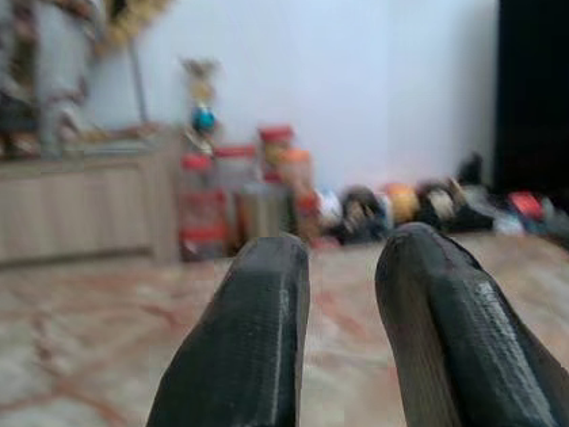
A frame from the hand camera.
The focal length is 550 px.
The surface at column 71, row 396 vs the surface at column 96, row 19, which is nearer the lens? Answer in a sentence.

The surface at column 71, row 396 and the surface at column 96, row 19 differ in depth, and the closer of them is the surface at column 71, row 396.

Checking: how far is the surface at column 152, row 315 from my camera right now (cm)? Answer in a sentence.

Looking through the camera, the surface at column 152, row 315 is about 71.3 centimeters away.

Where along the depth axis is the surface at column 144, row 302, counting from the camera (cm)? Answer in a sentence.

Relative to the camera, the surface at column 144, row 302 sits at a depth of 75.8 centimeters.

